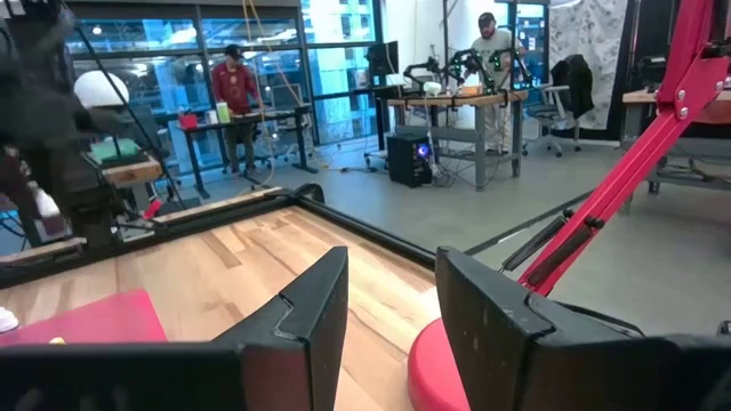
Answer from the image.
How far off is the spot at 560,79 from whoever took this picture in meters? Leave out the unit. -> 3.89
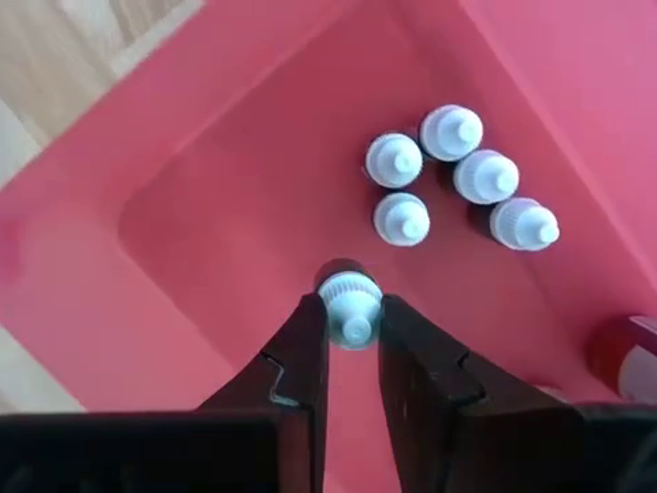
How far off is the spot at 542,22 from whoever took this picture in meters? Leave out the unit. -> 0.17
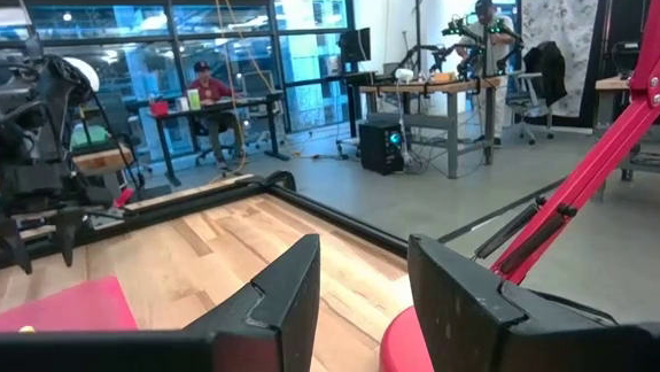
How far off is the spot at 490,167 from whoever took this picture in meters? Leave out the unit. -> 3.36
